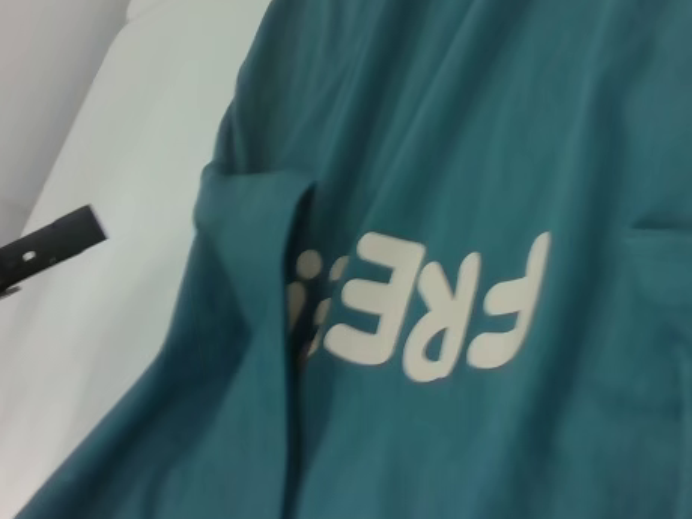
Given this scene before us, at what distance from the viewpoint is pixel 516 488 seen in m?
0.267

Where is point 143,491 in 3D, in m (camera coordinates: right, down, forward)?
(-0.093, 0.107, 0.427)

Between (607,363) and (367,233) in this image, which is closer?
(607,363)

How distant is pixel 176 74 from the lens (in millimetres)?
750

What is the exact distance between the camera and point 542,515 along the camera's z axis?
0.843ft

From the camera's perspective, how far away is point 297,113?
0.513m

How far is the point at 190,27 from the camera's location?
2.534 feet

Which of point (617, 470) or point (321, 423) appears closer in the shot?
point (617, 470)

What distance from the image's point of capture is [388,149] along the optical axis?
0.415 metres

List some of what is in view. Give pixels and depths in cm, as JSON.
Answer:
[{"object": "cloth", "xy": [576, 86], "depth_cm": 33.1}]

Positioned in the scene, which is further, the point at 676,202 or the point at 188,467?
the point at 188,467

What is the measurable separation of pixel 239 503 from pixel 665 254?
0.663 ft

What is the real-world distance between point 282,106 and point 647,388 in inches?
13.11

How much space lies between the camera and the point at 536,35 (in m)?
0.367

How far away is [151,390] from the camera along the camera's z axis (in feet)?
1.404

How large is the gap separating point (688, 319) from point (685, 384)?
0.062 feet

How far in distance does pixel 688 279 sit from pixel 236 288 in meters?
0.226

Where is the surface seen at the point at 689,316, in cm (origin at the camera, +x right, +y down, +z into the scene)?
(9.5, 1.6, 25.0)
